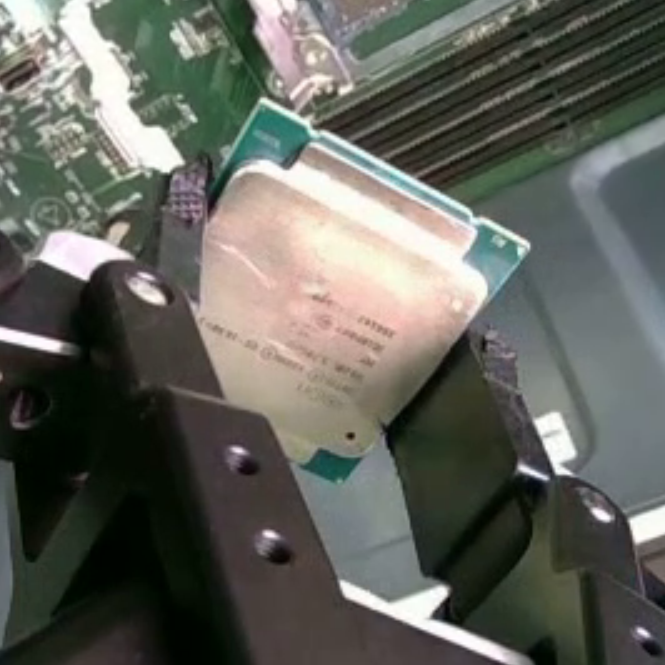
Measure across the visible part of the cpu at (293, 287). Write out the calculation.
Actual size ≈ 4.1 cm
Edges: (202, 236), (436, 366)
Size in the image = sqrt((436 - 202)^2 + (366 - 236)^2) = 268 px
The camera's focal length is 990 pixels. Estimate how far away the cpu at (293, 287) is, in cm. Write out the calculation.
Depth = focal length * actual size / size in the image = 990 * 4.1 / 268 = 15.1 cm
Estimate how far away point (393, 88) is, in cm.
28.5
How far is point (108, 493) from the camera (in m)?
0.098
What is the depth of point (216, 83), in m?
0.288
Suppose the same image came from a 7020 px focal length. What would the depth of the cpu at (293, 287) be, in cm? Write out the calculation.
Depth = focal length * actual size / size in the image = 7020 * 4.1 / 268 = 107.4 cm
